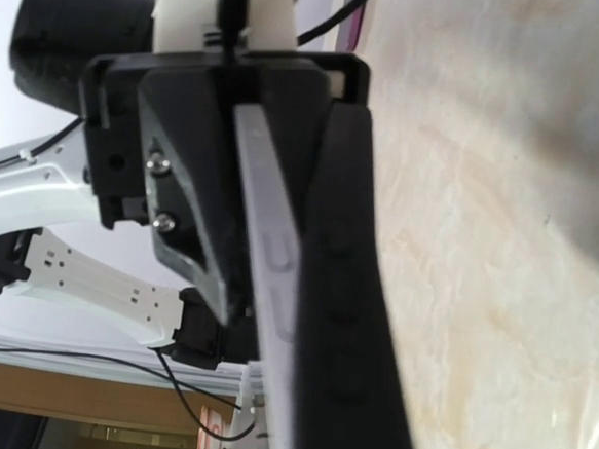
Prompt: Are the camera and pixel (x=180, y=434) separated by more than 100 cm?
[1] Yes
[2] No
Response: 1

